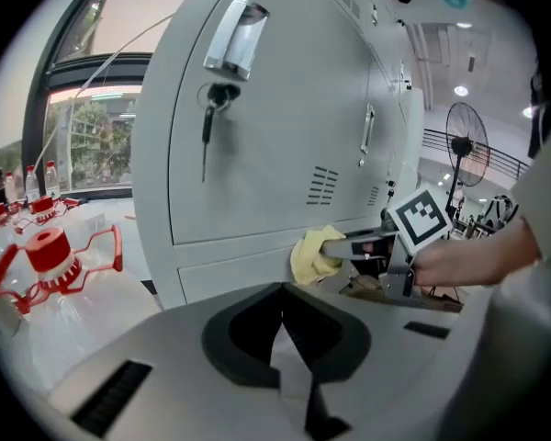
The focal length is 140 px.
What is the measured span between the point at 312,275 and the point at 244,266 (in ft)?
0.44

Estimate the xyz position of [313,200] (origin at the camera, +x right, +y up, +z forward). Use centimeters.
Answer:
(6.1, 3.2, 21.6)

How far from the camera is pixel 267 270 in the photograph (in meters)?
0.22

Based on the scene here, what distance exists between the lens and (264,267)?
0.21m

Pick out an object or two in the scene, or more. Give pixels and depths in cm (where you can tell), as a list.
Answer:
- door handle [237,34]
- lock [211,96]: 7.5 cm
- grey locker doors [276,138]: 13.8 cm
- bunched yellow cloth [313,255]: 23.0 cm
- standing fan [466,152]

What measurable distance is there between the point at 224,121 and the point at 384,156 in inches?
18.49

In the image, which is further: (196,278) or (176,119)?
(196,278)

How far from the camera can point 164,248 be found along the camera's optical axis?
115 millimetres

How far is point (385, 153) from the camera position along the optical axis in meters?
0.34

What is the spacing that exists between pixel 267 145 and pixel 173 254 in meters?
0.15

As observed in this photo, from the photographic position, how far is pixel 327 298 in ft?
0.26

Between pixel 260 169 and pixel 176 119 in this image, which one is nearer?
pixel 176 119

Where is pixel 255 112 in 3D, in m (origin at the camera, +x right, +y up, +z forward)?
(-0.019, 0.105, 0.113)

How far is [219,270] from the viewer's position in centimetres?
16.3

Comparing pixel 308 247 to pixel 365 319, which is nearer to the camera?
pixel 365 319

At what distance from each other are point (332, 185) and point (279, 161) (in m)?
0.12

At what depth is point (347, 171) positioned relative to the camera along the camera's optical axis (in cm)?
24.3

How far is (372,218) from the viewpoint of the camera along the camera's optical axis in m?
0.47
